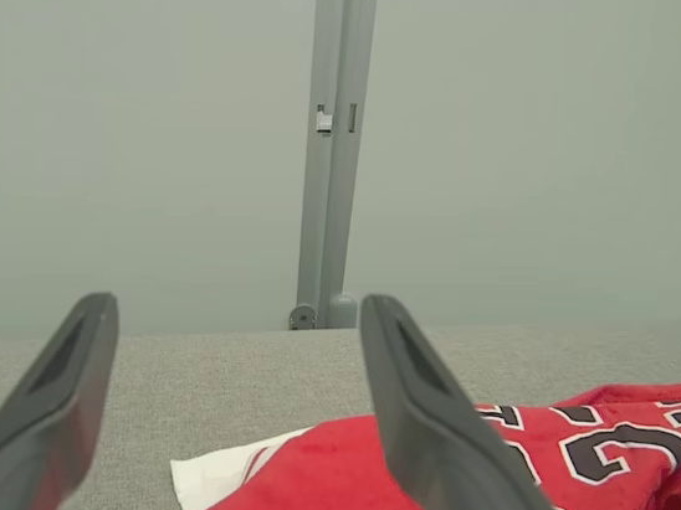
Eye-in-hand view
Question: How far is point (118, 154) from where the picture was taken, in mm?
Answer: About 685mm.

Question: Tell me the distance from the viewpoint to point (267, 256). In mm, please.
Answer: Depth: 790mm.

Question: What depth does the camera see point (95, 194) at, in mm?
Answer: Depth: 693mm.

